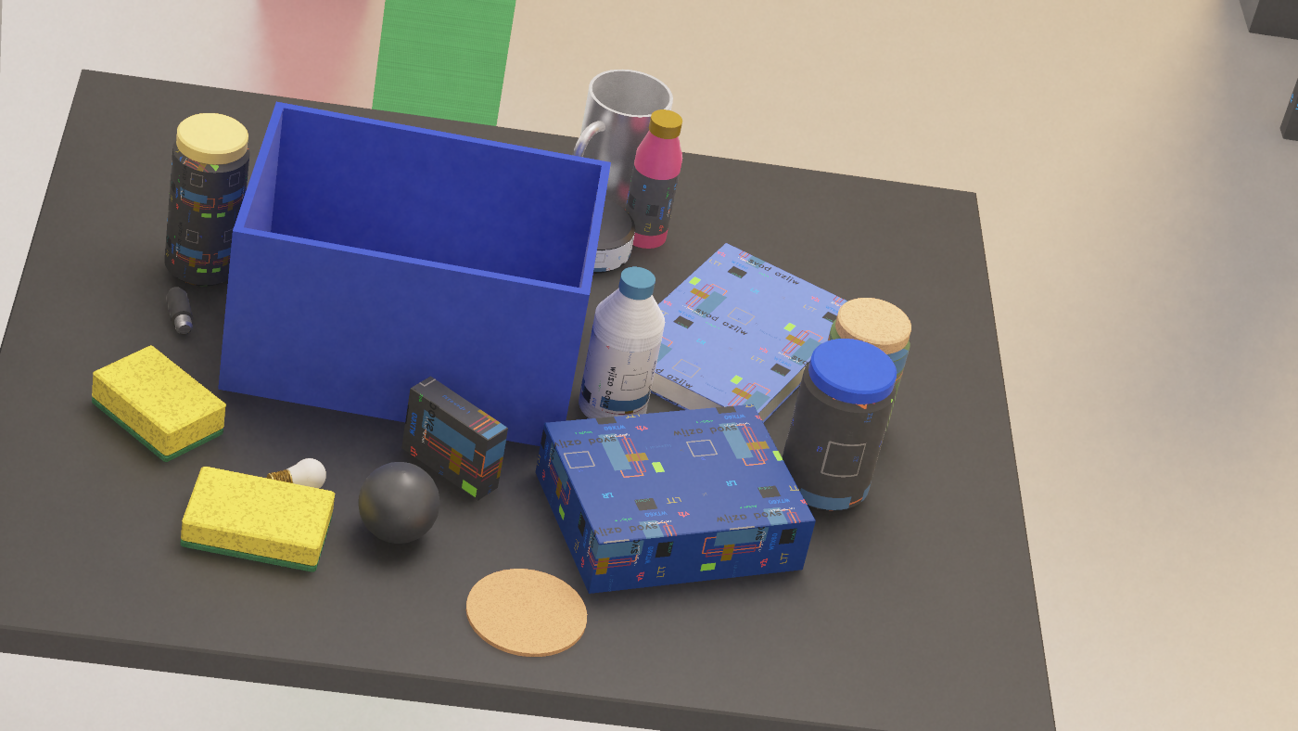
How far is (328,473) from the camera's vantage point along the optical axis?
2.431m

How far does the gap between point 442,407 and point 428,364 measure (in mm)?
58

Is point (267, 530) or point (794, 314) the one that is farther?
point (794, 314)

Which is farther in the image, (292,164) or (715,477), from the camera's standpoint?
(292,164)

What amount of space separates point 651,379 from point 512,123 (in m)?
2.024

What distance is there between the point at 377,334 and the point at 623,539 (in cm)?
28.7

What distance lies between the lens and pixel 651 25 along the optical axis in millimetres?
4799

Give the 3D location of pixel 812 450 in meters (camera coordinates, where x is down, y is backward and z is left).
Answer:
(0.072, -2.459, -0.139)

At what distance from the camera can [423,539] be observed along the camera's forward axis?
7.829 ft

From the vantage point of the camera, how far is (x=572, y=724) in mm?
3505

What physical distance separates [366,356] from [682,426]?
0.905 feet

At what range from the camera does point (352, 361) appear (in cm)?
246.3

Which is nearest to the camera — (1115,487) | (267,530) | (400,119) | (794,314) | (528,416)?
(267,530)

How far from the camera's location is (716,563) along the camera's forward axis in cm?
239.3

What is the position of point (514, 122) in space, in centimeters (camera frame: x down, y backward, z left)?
(-37.8, -450.7, 21.1)

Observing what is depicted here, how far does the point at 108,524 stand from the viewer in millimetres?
2339

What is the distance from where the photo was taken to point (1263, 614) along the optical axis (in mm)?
3877
